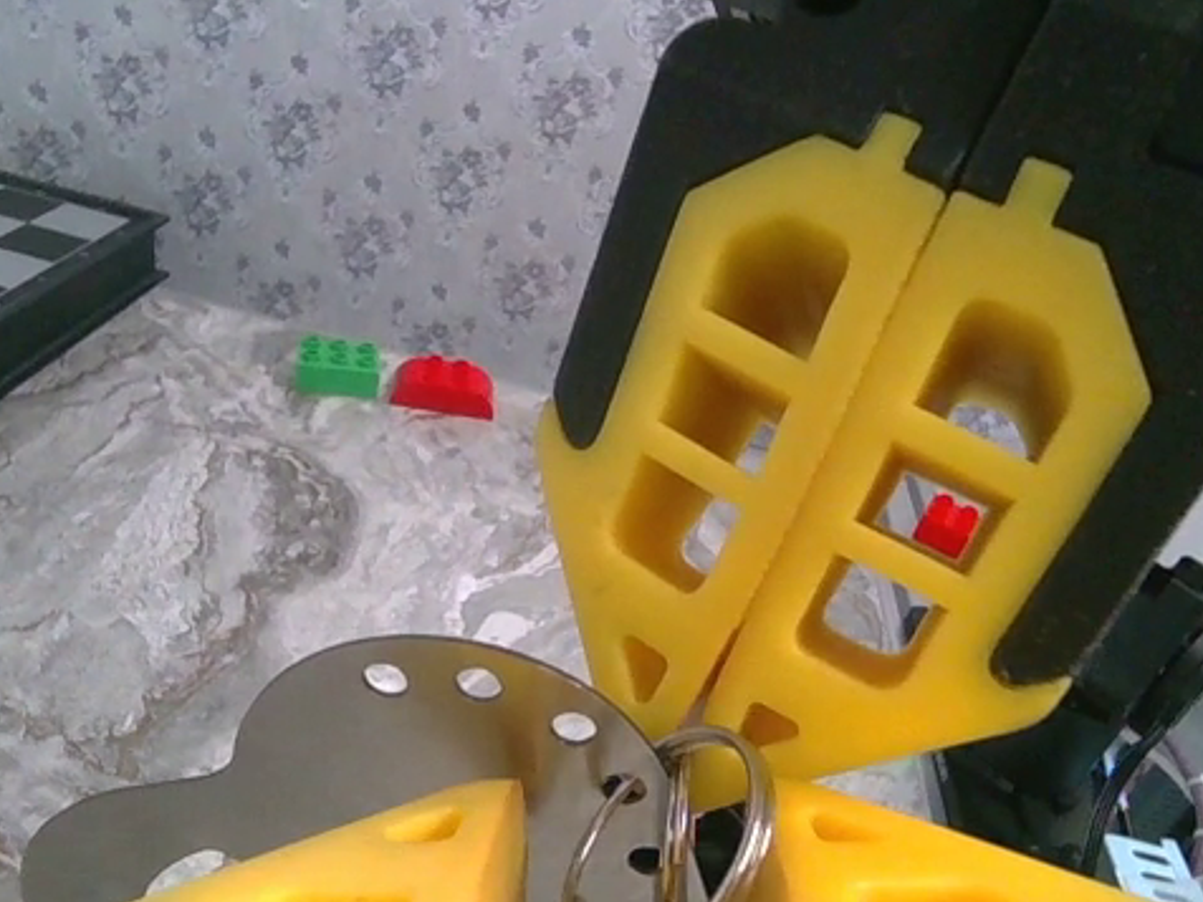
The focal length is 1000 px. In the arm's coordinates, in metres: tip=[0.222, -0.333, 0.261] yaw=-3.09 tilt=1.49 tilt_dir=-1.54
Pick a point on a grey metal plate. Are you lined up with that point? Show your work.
Grey metal plate: pixel (332, 751)
Where the gripper would land, going straight down: (615, 879)
Error right in the picture ≈ -0.029 m
Error up in the picture ≈ 0.003 m
Picture right, in the arm's axes = (cos(yaw), sin(yaw)) = (cos(-3.09), sin(-3.09)) = (-0.999, -0.052)
Picture up, in the arm's axes = (-sin(yaw), cos(yaw)) = (0.052, -0.999)
Move = error right × picture right + error up × picture up = -0.029 × (-0.999, -0.052) + 0.003 × (0.052, -0.999) = (0.029, -0.001) m
Goal = tip + move = (0.222, -0.333) + (0.029, -0.001) = (0.251, -0.334) m
Distance to move = √(0.029² + (-0.001)²) = 0.029 m
Lined up (within 0.02 m)? 0.029 ≥ 0.02, so no
